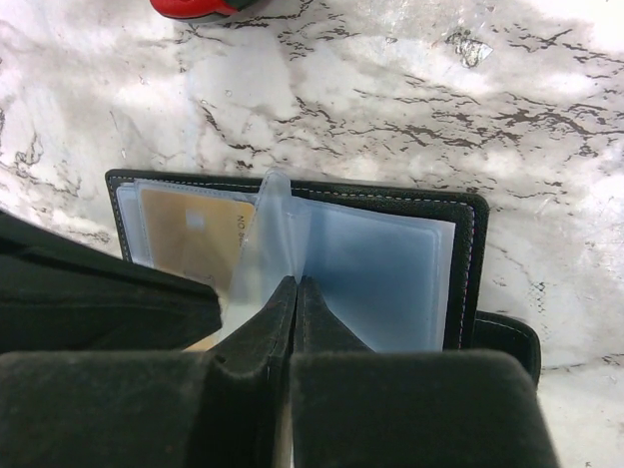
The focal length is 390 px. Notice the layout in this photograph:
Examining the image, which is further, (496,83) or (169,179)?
(169,179)

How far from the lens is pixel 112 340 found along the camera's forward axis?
0.123 meters

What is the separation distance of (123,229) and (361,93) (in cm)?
12.6

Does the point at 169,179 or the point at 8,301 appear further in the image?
the point at 169,179

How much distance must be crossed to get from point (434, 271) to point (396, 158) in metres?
0.037

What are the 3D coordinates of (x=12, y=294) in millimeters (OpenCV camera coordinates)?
(-72, 15, 94)

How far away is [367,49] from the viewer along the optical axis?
115 mm

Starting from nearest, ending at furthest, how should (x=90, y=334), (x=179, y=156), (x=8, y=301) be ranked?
1. (x=8, y=301)
2. (x=90, y=334)
3. (x=179, y=156)

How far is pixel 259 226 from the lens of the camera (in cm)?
14.4

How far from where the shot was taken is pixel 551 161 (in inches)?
4.14

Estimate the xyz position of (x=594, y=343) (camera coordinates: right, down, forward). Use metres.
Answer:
(0.087, 0.034, 0.118)

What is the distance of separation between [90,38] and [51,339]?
12.0 centimetres

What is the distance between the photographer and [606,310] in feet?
0.371

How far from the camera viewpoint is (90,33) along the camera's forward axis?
156 millimetres

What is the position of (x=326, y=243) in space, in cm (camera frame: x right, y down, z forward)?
(0.5, 0.3, 13.4)

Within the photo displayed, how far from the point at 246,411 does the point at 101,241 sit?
186 mm

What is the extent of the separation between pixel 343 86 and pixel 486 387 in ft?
0.353

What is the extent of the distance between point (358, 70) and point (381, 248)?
0.055 metres

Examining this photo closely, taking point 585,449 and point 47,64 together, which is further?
point 47,64

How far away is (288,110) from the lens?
0.435 feet

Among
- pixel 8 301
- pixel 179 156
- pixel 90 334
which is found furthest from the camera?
pixel 179 156

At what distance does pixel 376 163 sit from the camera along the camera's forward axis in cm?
12.6

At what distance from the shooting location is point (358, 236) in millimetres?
127
